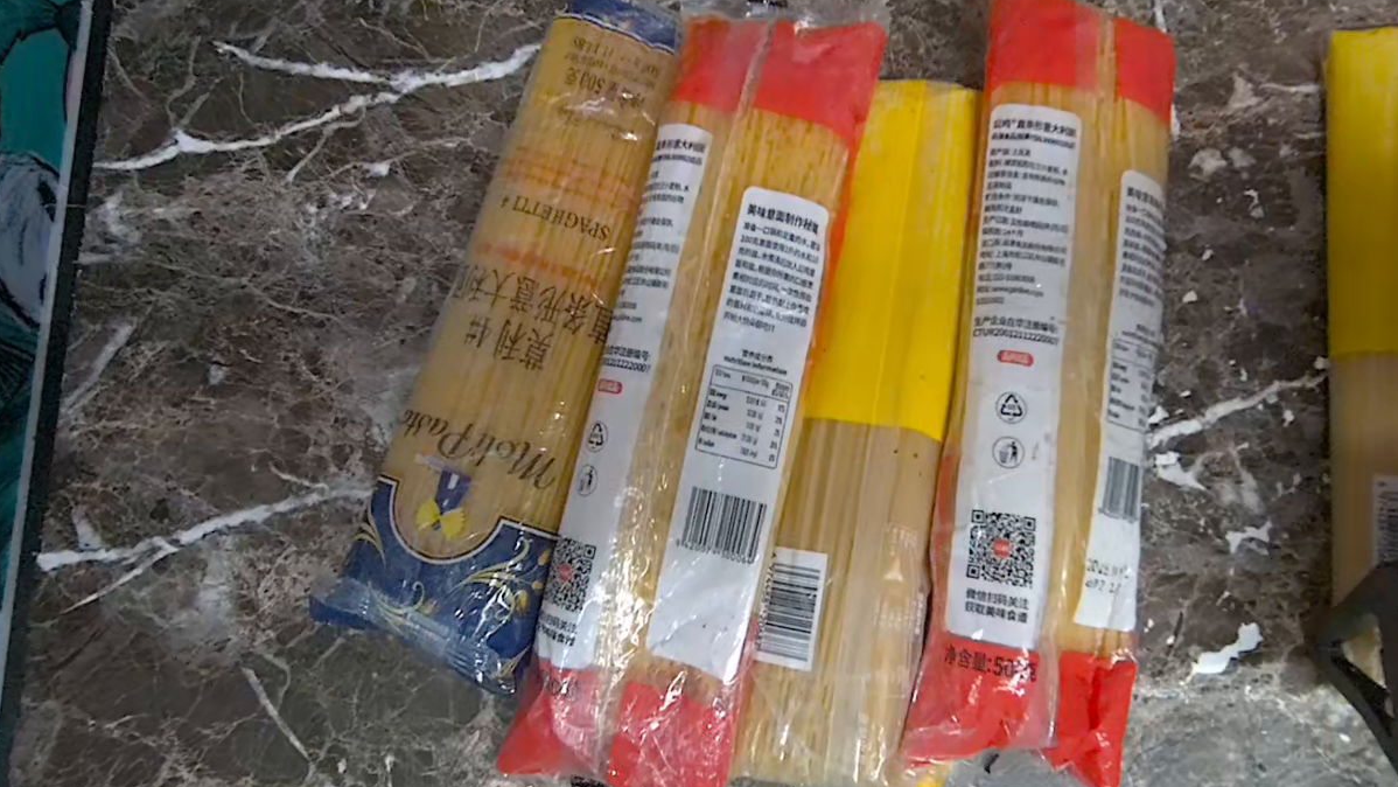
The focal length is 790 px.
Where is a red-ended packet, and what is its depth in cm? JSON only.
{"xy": [1036, 542], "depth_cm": 26.9}
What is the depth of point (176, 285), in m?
0.335
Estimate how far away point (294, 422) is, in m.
0.324
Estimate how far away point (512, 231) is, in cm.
30.5
